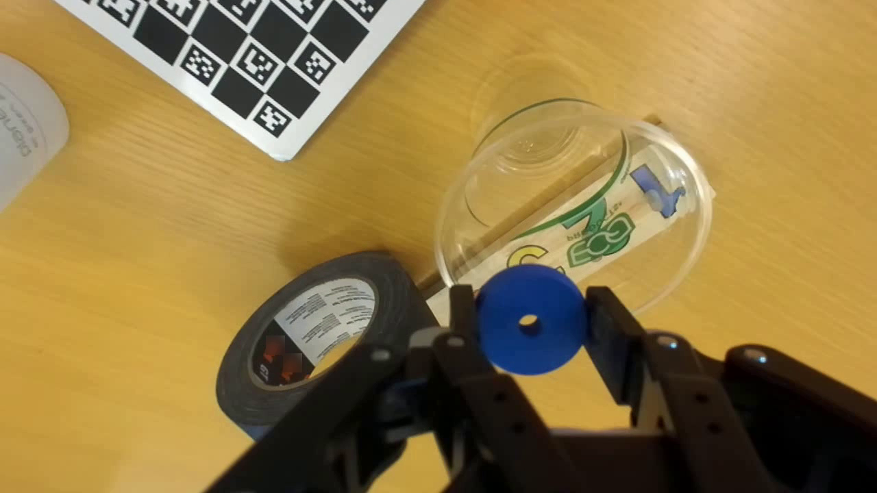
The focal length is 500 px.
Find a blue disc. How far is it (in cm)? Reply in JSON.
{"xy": [530, 289], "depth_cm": 15.8}
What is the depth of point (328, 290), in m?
0.318
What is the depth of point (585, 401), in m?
0.416
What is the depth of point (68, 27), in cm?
24.1
